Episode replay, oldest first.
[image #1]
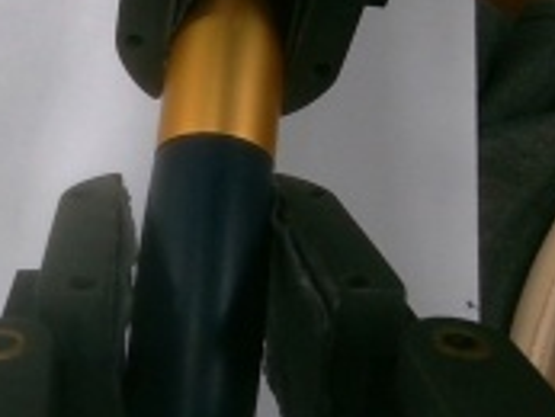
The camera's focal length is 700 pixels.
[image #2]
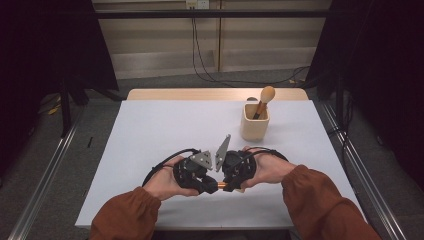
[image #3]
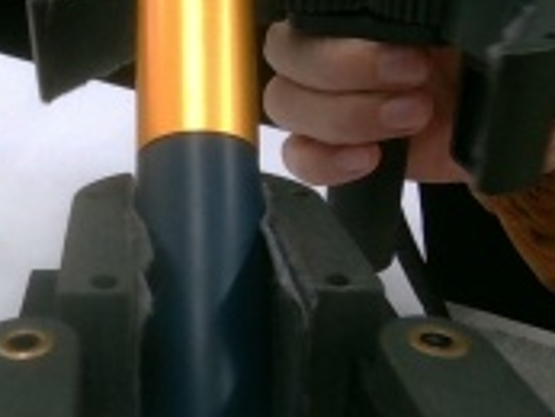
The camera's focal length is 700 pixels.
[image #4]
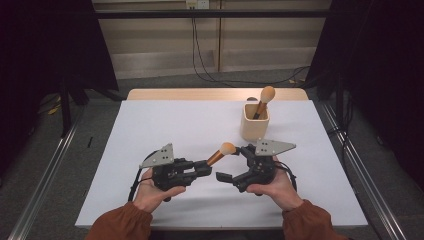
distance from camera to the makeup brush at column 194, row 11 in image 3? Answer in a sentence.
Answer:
The depth is 8.9 centimeters.
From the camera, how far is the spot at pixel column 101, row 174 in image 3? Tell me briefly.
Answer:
About 41.8 centimeters from the camera.
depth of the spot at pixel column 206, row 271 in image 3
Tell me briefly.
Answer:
Approximately 7.8 centimeters.
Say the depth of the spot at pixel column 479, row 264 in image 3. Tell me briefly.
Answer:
Looks like 152.0 centimeters.
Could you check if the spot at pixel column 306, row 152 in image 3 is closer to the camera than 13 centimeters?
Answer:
nope
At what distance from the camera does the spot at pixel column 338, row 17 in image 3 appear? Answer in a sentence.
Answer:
The camera is 19.3 centimeters from the spot at pixel column 338, row 17 in image 3.
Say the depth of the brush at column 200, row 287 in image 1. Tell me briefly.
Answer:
About 7.9 centimeters.
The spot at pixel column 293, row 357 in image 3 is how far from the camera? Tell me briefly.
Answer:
Approximately 7.3 centimeters.
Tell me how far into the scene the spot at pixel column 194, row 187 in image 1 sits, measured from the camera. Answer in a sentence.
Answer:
I'd estimate 8.1 centimeters.
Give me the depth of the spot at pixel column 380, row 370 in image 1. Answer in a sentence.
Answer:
I'd say 7.3 centimeters.
